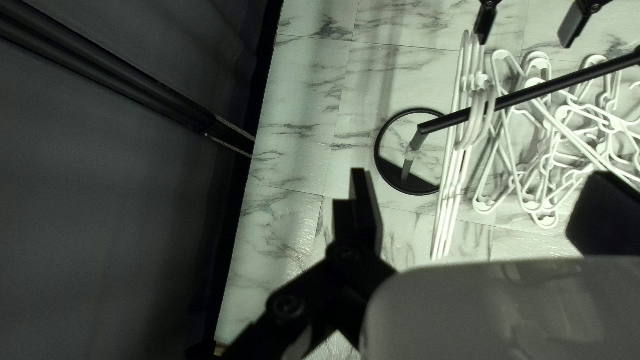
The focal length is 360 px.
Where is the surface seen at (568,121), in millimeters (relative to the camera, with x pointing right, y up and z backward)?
(420, 115, -624)

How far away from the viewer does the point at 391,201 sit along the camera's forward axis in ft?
2.195

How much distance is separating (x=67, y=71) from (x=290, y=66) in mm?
393

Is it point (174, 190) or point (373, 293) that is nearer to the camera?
point (373, 293)

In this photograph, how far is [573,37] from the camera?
41.0 cm

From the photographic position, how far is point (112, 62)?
48.8 centimetres

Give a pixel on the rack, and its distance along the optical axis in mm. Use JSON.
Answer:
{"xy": [549, 86], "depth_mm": 311}

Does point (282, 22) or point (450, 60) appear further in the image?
point (282, 22)

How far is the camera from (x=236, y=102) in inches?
33.51

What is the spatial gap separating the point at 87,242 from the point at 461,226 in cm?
58.8

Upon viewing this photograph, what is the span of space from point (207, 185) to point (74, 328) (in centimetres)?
36.6

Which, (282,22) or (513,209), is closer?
(513,209)

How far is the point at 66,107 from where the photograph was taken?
1.504 feet

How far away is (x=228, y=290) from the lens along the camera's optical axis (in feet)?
2.319

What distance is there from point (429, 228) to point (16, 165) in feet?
1.948

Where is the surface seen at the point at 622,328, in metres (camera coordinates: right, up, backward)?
(0.057, -0.026, -0.069)

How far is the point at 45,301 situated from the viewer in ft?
1.526

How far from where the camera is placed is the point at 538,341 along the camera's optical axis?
0.067 m
